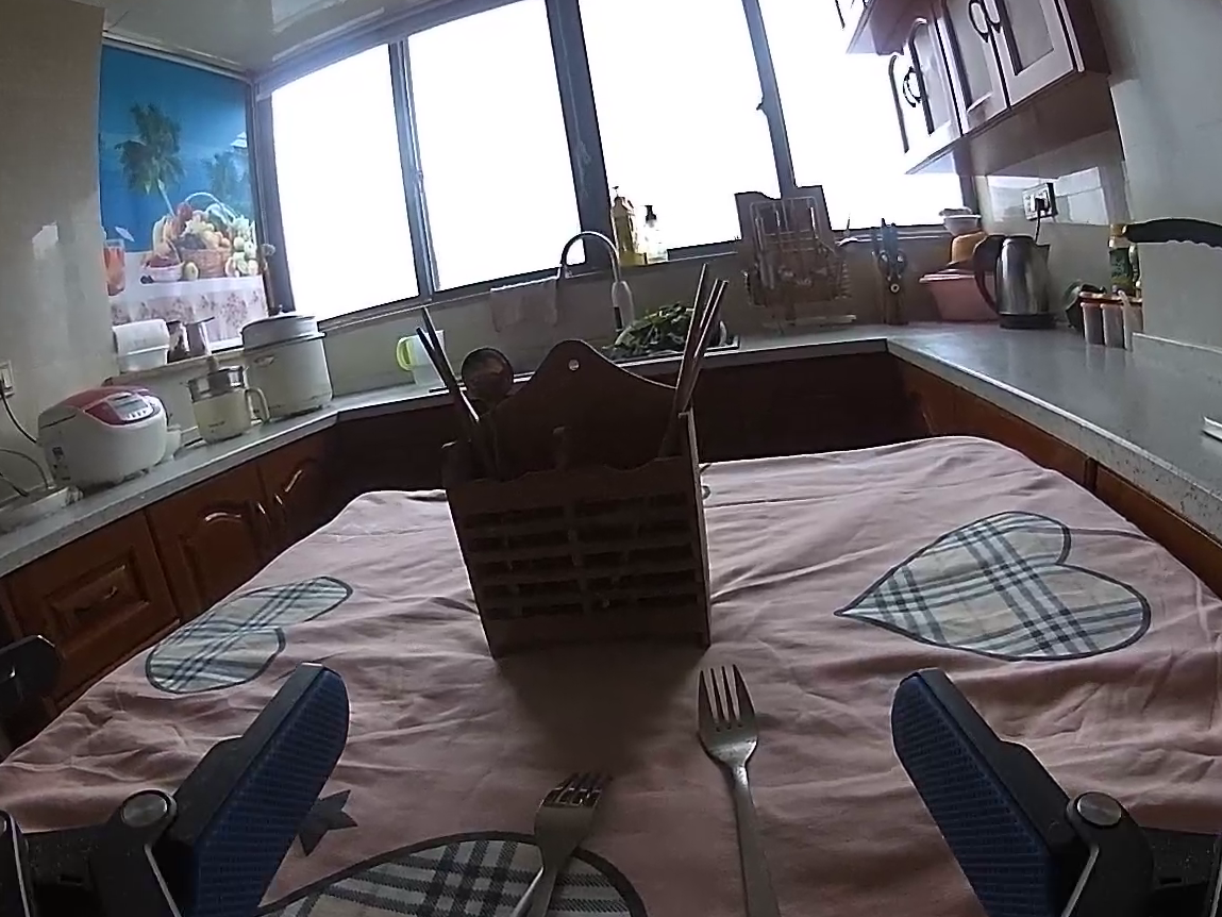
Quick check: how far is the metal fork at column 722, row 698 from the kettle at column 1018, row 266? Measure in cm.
144.5 cm
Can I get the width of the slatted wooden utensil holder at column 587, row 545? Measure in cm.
14.7 cm
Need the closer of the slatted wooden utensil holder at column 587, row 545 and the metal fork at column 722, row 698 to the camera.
The metal fork
